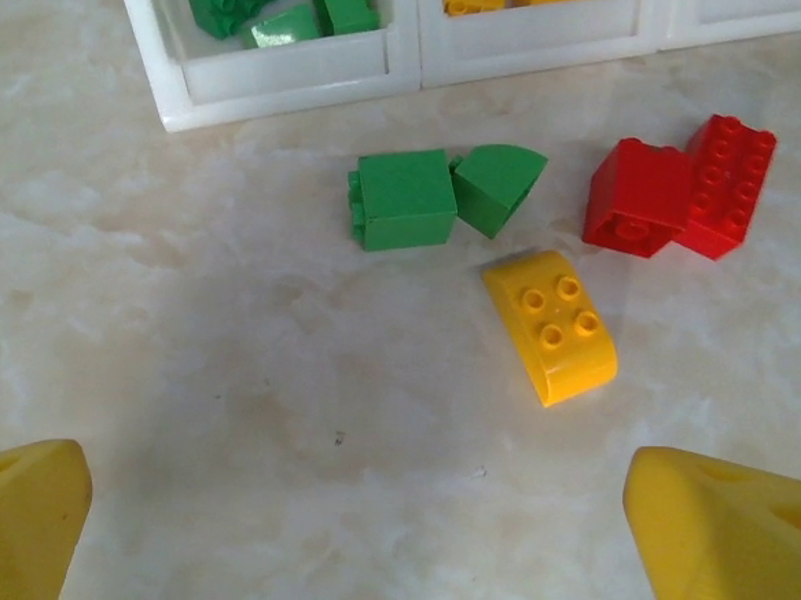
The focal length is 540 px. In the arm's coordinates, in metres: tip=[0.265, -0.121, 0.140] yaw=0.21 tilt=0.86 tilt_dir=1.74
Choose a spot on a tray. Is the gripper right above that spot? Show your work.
Tray: pixel (293, 78)
Where the gripper would land: (340, 492)
Offset right in the picture ≈ -0.025 m
Offset up in the picture ≈ 0.171 m
Picture right, in the arm's axes = (cos(yaw), sin(yaw)) = (cos(0.21), sin(0.21)) = (0.978, 0.208)
Picture up, in the arm's axes = (-sin(yaw), cos(yaw)) = (-0.208, 0.978)
Move = offset right · picture right + offset up · picture up = -0.025 · (0.978, 0.208) + 0.171 · (-0.208, 0.978) = (-0.060, 0.162) m
Goal = tip + move = (0.265, -0.121) + (-0.060, 0.162) = (0.205, 0.041) m
Length of the move = √((-0.060)² + 0.162²) = 0.173 m
Lined up (within 0.02 m)? 0.173 ≥ 0.02, so no
